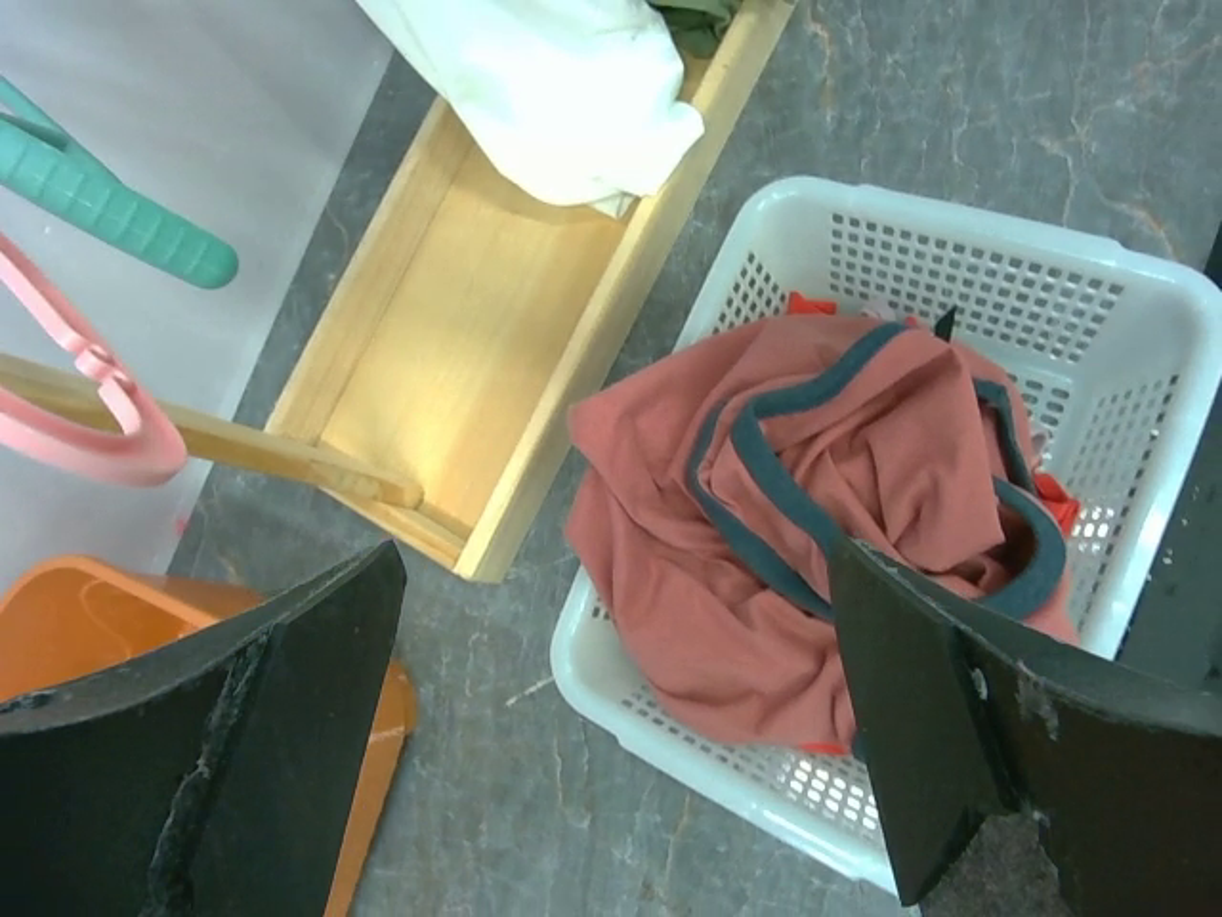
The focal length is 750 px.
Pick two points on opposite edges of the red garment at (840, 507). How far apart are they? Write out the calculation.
Actual span ≈ 25.5 cm
Opposite edges: (615, 624), (1024, 412)
Span in pixels = √((1024 - 615)² + (624 - 412)²) = 461 px
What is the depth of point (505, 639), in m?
0.570
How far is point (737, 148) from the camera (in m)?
0.585
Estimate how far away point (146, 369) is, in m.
0.632
